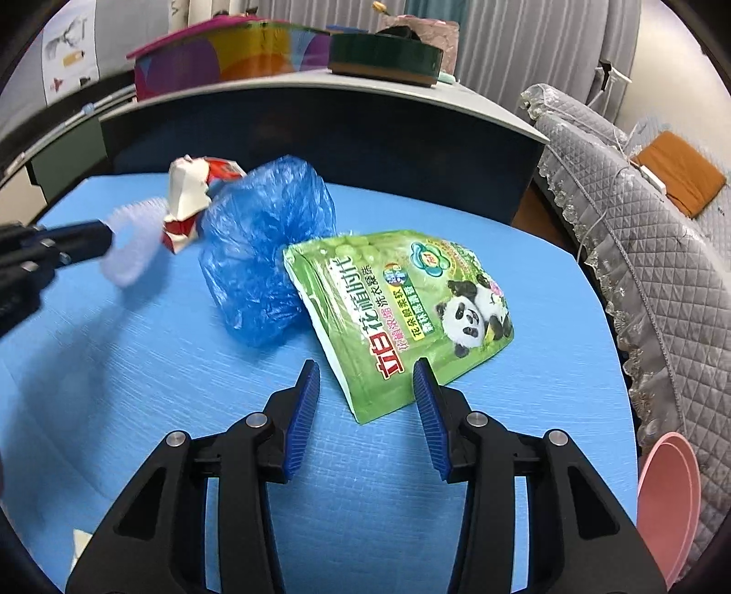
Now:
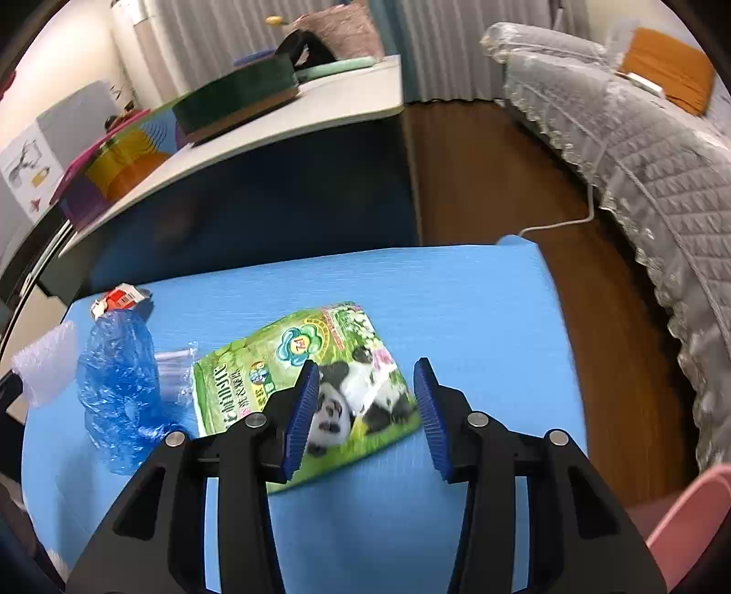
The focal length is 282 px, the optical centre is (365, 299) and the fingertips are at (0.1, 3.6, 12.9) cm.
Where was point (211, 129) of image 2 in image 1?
[357, 68]
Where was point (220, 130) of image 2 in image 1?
[363, 73]
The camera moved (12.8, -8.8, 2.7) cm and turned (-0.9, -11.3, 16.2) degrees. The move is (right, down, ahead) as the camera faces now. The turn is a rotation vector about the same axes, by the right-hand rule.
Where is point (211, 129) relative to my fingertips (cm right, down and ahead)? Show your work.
Match in image 1: (357, 68)
Lens distortion: too large to triangulate
Depth ≈ 20.6 cm
Right of the camera ≈ -15.1 cm
Down from the camera ≈ -16.6 cm
From the fingertips = (right, down, depth) - fingertips = (-15.1, -16.6, 20.6) - (0.1, 3.6, 12.9) = (-15.2, -20.2, 7.7) cm
Between the fingers? no
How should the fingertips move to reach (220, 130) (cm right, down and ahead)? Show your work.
Match in image 1: (363, 73)
Lens distortion: too large to triangulate
Depth ≈ 20.8 cm
Right of the camera ≈ -14.0 cm
Down from the camera ≈ -16.3 cm
From the fingertips = (right, down, depth) - fingertips = (-14.0, -16.3, 20.8) - (0.1, 3.6, 12.9) = (-14.1, -19.9, 7.9) cm
Between the fingers? no
